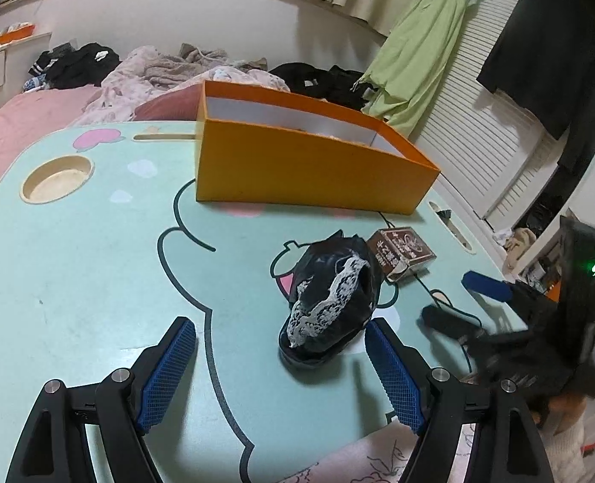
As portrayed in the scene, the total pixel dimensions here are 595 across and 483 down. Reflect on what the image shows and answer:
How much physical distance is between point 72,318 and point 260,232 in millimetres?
153

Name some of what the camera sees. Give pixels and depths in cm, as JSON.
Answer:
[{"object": "mint-green cartoon-printed desk", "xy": [67, 265], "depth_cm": 12.4}, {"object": "tall orange cardboard box", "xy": [306, 171], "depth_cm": 21.7}]

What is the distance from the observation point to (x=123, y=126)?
0.261 m

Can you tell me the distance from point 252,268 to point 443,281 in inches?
7.87

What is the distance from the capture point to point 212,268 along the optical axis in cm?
17.0

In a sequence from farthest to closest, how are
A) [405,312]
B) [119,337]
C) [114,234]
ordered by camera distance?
[405,312]
[114,234]
[119,337]

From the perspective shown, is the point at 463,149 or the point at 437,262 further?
the point at 463,149

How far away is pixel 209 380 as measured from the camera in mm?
118

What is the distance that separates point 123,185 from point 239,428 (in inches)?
8.31

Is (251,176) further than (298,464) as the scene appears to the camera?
Yes

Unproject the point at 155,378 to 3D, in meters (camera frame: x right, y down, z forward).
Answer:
(-0.047, 0.046, 0.070)

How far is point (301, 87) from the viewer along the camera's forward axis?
114.4cm

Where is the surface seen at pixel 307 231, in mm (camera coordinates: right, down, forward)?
(8, -9, 229)

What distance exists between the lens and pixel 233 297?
0.159 m

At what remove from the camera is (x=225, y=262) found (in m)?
0.177

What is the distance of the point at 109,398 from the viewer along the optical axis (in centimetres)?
5.3

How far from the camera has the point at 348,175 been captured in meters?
0.234

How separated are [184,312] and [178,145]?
0.208 meters
